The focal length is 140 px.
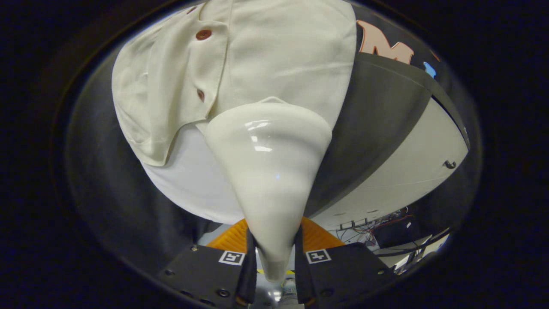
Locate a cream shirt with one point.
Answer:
[274, 56]

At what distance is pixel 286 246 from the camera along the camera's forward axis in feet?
0.311

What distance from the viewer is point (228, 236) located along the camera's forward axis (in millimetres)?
91

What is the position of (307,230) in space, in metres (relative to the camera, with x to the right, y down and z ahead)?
(0.026, 0.073, 0.104)

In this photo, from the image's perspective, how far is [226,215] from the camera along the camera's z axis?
0.292 meters

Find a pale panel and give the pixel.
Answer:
(420,163)

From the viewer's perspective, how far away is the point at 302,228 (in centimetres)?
10.8

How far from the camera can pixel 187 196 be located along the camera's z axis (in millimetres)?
263

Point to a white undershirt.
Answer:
(193,180)

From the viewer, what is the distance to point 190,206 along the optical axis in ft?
0.950

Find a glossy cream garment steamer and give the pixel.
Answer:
[268, 171]

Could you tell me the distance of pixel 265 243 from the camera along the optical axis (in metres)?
0.092

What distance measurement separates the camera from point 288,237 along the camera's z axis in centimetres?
9.6

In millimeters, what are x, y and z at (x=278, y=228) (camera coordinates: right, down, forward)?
(0, 63, 93)
